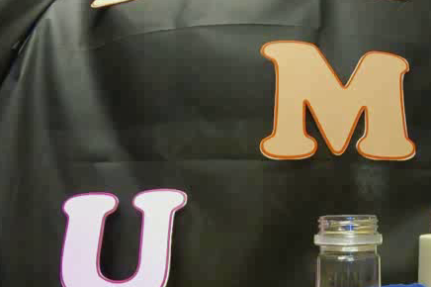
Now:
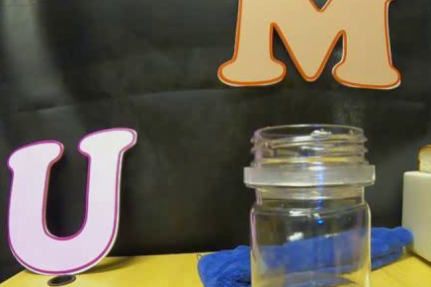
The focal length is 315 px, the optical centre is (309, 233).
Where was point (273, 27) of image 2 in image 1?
[305, 104]
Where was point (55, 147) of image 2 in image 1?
[111, 200]
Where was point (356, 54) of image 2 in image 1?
[376, 129]
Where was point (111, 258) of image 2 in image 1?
out of view
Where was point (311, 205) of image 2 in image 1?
[348, 254]
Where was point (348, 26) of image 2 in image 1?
[369, 101]
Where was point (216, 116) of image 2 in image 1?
[258, 185]
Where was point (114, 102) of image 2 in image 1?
[166, 164]
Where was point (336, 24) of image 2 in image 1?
[358, 99]
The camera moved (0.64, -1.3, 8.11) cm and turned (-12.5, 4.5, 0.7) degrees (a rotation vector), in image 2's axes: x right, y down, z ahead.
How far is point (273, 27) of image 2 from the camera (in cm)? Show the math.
Same point in image 1: (305, 104)
Lens distortion: too large to triangulate
Depth ≈ 44.6 cm
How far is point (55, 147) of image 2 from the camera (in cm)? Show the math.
Same point in image 1: (111, 200)
Lens distortion: too large to triangulate
Depth ≈ 42.4 cm
